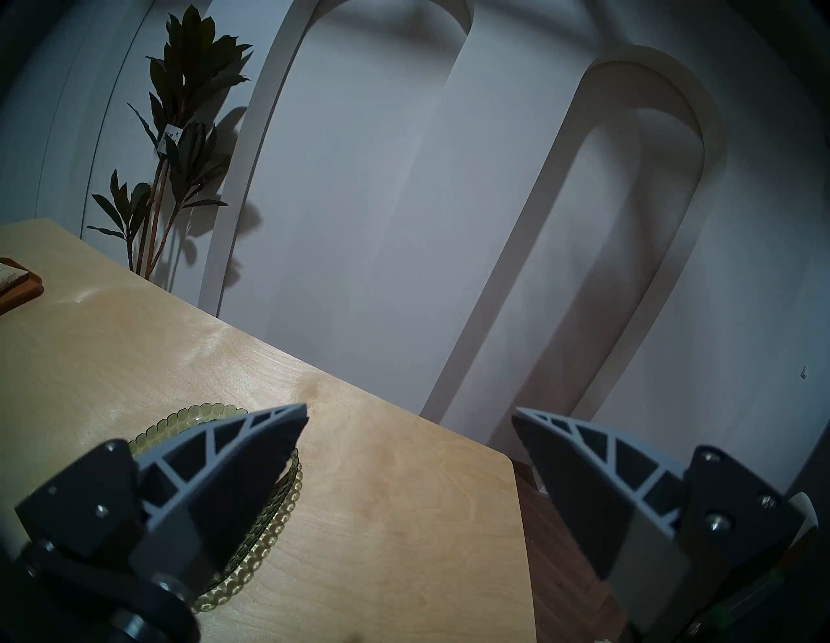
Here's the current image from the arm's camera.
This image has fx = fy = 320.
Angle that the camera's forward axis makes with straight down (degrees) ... 72°
